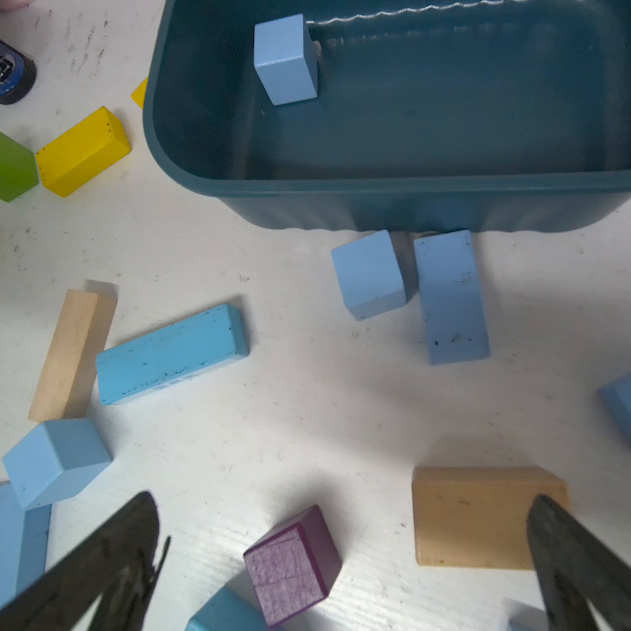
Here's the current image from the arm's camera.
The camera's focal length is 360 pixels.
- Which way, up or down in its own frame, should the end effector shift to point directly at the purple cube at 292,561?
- down
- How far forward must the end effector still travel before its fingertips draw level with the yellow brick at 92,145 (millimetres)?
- roughly 198 millimetres
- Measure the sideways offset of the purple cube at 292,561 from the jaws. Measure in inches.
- 0.9 inches to the left
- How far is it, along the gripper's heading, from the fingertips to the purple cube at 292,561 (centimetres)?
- roughly 2.7 centimetres
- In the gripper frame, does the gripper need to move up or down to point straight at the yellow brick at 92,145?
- up
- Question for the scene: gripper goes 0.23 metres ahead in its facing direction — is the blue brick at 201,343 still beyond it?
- no
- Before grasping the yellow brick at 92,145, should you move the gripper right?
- no
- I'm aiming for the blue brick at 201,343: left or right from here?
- left
